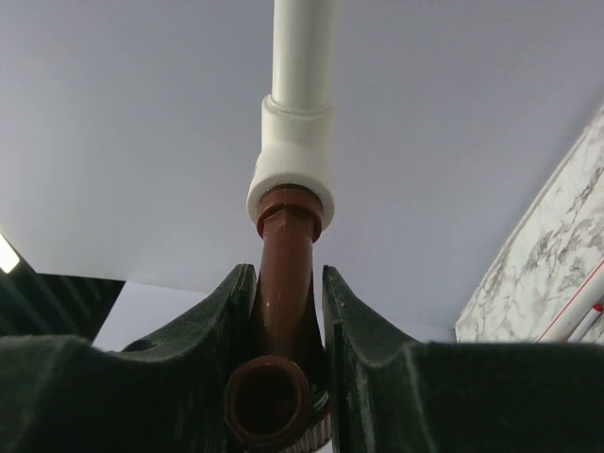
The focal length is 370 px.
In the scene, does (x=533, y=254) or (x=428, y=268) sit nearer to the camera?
(x=533, y=254)

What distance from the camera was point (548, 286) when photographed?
58.0cm

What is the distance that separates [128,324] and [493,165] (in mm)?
931

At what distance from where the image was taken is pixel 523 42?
1.613ft

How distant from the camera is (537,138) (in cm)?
58.4

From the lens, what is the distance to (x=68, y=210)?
853 mm

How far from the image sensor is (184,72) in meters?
0.568

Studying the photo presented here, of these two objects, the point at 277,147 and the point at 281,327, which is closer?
the point at 281,327

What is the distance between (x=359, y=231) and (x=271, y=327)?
71.1 centimetres

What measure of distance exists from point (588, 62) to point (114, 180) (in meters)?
0.832

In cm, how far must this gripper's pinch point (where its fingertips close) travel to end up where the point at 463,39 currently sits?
50.0

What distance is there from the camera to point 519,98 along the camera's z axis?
1.790ft

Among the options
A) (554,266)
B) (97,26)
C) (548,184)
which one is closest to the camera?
(97,26)

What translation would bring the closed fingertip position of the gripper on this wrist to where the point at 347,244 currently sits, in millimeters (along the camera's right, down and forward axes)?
(102, 16, 689)

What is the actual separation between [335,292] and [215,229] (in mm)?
754

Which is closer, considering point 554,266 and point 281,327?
point 281,327

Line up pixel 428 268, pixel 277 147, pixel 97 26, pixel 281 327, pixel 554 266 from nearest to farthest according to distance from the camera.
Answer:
pixel 281 327 → pixel 277 147 → pixel 97 26 → pixel 554 266 → pixel 428 268

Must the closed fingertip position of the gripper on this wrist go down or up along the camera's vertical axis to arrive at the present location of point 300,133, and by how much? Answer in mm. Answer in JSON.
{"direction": "up", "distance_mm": 57}

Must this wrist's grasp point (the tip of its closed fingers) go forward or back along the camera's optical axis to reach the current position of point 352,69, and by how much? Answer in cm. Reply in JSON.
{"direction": "forward", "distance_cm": 40.0}

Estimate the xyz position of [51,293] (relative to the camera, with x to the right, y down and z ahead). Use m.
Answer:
(-1.832, 0.461, 2.642)

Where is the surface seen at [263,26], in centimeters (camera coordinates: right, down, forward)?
(-5.7, -28.0, 50.8)

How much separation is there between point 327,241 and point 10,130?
0.661m

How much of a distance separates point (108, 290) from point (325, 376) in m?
3.195

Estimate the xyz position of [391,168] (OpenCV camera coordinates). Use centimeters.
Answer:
(15.6, -11.0, 66.9)

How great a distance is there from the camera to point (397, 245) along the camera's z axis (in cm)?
81.8

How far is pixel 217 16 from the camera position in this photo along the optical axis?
504 millimetres

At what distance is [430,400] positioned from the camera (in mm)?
31
